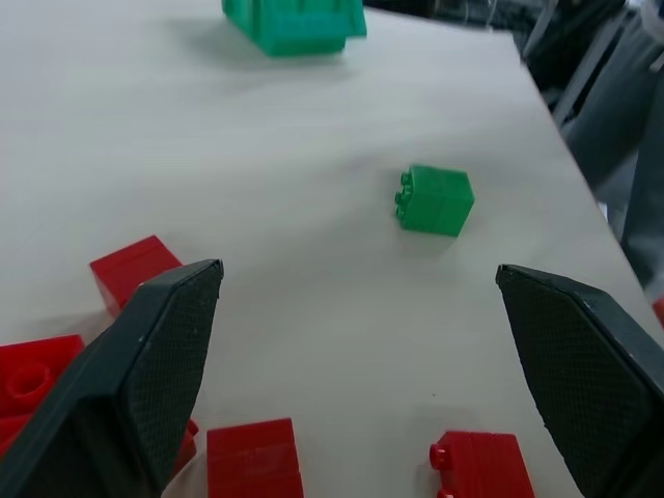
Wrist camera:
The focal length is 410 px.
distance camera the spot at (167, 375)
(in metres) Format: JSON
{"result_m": 0.069}
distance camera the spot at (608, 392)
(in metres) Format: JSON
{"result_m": 0.064}
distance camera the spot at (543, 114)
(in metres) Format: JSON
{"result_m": 0.433}
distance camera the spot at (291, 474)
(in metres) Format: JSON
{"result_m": 0.123}
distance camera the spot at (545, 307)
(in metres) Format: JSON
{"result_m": 0.083}
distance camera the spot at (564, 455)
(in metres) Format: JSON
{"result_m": 0.076}
